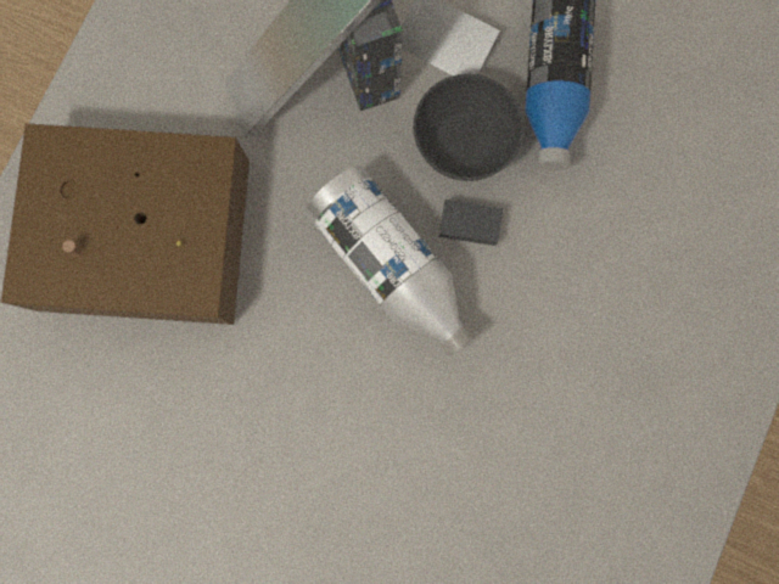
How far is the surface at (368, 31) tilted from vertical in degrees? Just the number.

90

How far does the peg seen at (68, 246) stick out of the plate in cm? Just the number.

2.0

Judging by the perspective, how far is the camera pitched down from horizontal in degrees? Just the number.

82

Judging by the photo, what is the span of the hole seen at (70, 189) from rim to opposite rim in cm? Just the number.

1.8

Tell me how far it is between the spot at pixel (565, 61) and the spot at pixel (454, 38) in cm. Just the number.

11.9

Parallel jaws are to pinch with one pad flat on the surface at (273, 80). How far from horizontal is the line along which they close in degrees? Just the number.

37

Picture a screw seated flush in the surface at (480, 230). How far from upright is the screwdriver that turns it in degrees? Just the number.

0

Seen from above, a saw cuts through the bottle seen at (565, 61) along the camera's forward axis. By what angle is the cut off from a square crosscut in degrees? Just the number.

85

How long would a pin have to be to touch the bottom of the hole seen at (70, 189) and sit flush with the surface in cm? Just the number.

0.3

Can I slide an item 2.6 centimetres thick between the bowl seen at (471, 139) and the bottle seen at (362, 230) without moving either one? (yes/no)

yes

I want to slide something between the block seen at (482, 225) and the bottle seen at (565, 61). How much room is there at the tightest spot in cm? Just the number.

5.2

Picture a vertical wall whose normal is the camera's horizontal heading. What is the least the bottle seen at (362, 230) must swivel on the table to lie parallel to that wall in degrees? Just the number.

51

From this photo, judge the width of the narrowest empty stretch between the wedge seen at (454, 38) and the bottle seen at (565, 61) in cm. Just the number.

3.0

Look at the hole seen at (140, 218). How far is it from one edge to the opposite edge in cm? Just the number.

1.2

